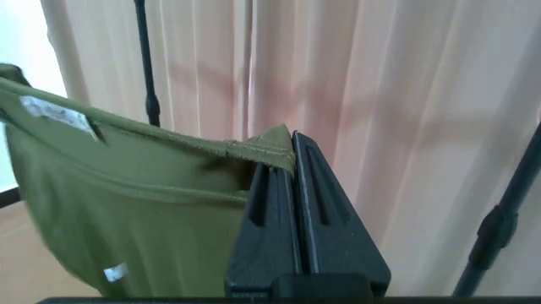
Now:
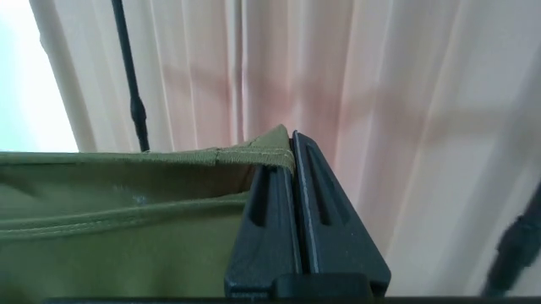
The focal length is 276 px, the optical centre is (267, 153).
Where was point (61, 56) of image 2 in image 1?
[68, 48]
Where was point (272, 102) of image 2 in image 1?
[277, 102]
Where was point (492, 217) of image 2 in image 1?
[475, 216]
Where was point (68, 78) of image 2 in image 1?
[74, 70]
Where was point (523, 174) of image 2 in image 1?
[504, 177]
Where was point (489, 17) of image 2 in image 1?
[478, 35]
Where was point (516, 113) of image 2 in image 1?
[499, 121]
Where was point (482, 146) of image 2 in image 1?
[469, 150]
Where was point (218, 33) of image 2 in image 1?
[228, 35]
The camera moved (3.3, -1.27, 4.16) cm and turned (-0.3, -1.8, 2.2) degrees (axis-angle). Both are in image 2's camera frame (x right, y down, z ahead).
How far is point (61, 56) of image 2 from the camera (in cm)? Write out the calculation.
Same point in image 1: (68, 48)
Lens distortion: small
Corrected for the turn = (68, 48) rotated by (0.3, 1.8, -2.2) degrees = (77, 56)
Parallax in x = 77 − 61 = 16 px
Pixels from centre = 77 − 267 = -190 px
Depth = (focal length × move right − pixels from centre × move ahead) / parallax = (276 × 3.3 − (-190) × 4.16) / 16 = (910.8 − (-790.4)) / 16 = 1701.2 / 16 = 106.3 cm
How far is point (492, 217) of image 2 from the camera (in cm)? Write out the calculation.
Same point in image 1: (475, 216)
Lens distortion: small
Corrected for the turn = (475, 216) rotated by (0.3, 1.8, -2.2) degrees = (491, 208)
Parallax in y = 208 − 217 = -9 px, too small to triangulate
Depth by eye ≈ 60.0 cm
